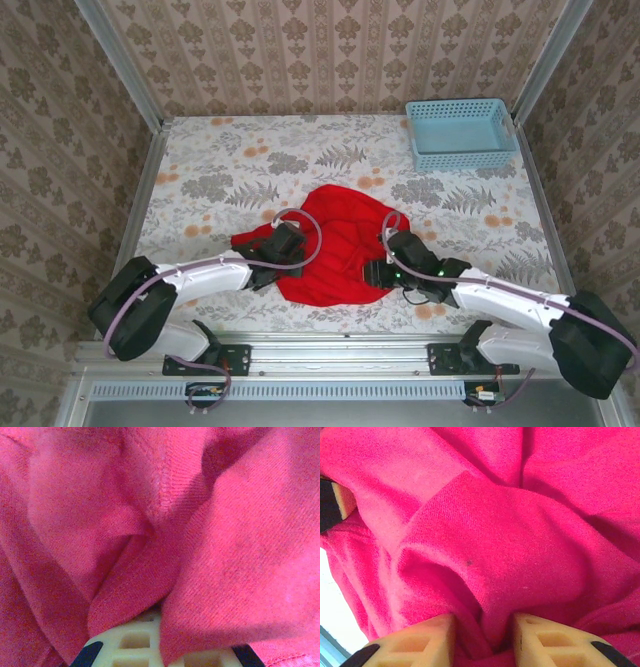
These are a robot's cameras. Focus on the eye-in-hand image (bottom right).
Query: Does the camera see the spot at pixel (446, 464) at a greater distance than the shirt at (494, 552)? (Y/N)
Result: Y
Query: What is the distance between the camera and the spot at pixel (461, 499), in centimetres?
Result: Somewhere near 8.6 centimetres.
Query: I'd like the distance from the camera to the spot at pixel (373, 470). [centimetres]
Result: 13.7 centimetres or so.
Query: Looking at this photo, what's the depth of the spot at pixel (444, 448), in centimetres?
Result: 11.6 centimetres, roughly.
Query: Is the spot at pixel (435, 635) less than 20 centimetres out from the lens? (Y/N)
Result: Y
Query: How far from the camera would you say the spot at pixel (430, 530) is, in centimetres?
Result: The spot at pixel (430, 530) sits about 8.1 centimetres away.
